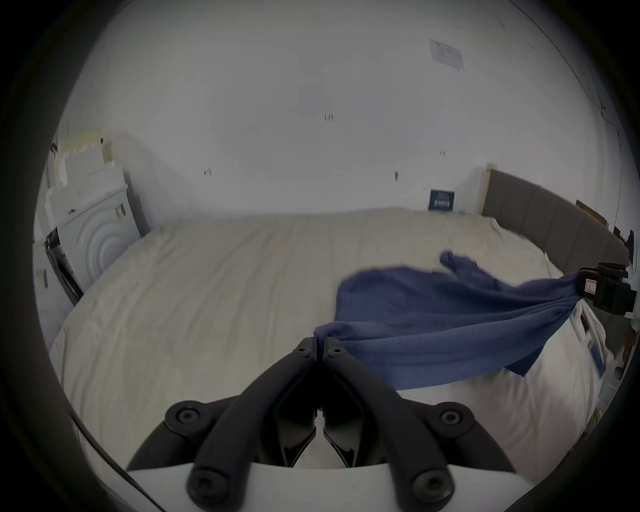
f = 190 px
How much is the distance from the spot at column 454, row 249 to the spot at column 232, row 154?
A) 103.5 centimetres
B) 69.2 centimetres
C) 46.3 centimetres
A)
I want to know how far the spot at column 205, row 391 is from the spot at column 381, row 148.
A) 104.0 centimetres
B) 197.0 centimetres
A)
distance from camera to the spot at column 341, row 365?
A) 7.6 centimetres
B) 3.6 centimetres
A)
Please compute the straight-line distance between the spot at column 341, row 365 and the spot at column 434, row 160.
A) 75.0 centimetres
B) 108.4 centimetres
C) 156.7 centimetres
B)
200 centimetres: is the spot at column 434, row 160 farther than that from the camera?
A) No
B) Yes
A)
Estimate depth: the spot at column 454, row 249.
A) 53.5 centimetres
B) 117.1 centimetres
A)
